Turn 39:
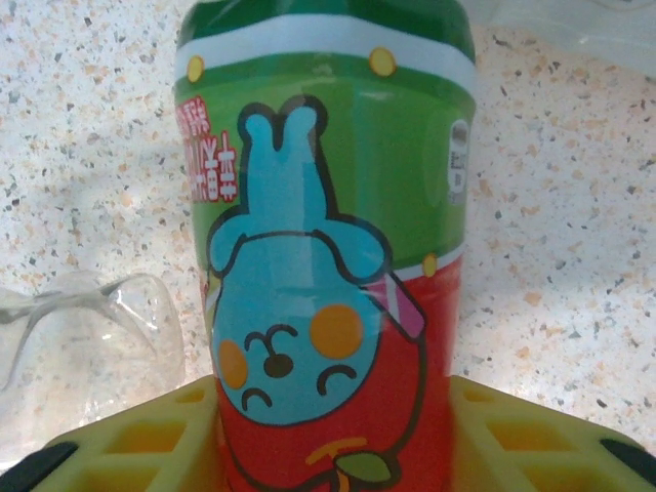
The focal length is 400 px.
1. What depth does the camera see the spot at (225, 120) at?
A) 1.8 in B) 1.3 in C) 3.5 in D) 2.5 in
D
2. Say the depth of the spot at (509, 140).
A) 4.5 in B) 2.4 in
A
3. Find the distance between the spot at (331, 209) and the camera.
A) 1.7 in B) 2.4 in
B
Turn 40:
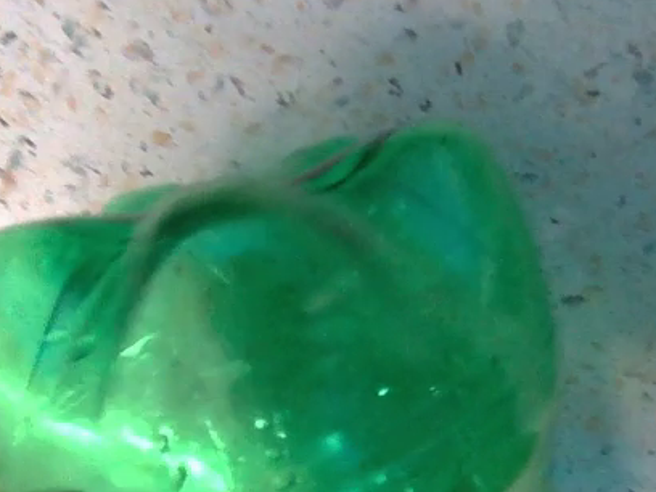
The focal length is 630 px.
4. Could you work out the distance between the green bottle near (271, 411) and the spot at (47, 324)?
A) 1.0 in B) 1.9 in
A
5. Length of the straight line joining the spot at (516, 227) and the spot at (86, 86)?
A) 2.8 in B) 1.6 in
A
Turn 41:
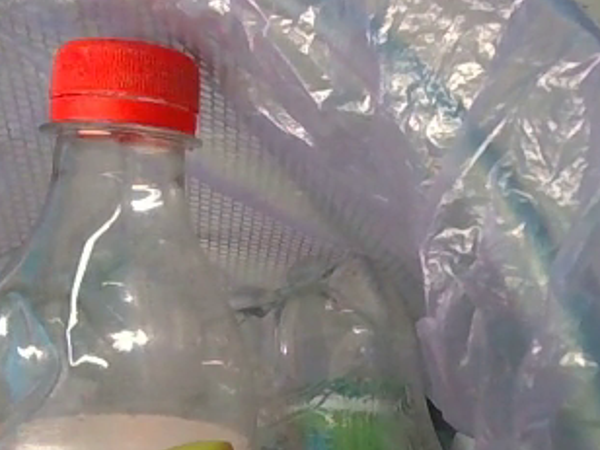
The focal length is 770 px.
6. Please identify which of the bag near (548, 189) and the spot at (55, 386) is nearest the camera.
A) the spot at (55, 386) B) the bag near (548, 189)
B
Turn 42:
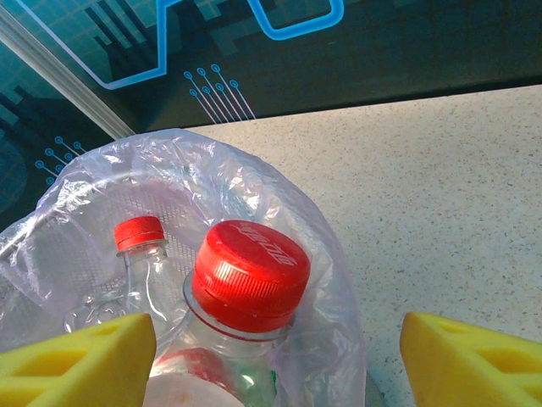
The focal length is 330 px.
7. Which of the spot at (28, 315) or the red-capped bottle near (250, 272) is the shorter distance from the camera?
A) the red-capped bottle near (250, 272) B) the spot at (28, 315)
A
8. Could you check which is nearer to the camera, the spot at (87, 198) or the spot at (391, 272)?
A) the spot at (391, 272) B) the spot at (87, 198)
B
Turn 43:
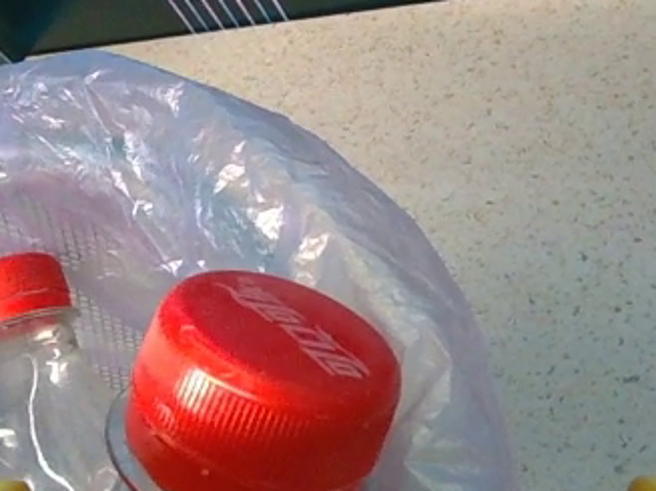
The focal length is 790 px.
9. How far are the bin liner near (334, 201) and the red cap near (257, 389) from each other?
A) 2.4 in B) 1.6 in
B
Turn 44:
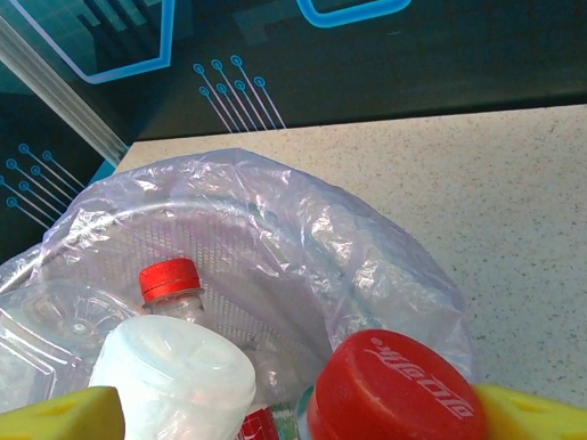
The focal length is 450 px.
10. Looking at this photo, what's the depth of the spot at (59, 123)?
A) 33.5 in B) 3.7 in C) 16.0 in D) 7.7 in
A
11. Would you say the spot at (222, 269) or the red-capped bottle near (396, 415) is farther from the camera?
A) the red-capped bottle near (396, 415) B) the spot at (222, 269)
B
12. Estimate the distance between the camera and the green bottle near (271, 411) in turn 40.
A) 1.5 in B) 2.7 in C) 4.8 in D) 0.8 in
B
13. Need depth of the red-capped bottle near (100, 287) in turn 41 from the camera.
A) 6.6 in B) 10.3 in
A
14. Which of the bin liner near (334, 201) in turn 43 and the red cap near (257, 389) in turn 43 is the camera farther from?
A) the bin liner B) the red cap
A
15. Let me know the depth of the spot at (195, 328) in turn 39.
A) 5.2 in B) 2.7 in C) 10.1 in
A
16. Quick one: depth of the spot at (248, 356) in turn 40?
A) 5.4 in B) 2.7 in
B
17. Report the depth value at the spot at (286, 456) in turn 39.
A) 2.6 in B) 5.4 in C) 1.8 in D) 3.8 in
A
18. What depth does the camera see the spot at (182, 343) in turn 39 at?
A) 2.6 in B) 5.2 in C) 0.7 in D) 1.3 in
B
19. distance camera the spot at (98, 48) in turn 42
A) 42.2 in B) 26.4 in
B
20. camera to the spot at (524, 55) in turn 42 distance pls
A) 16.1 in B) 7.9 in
A
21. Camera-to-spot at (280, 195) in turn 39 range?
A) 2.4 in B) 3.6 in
A
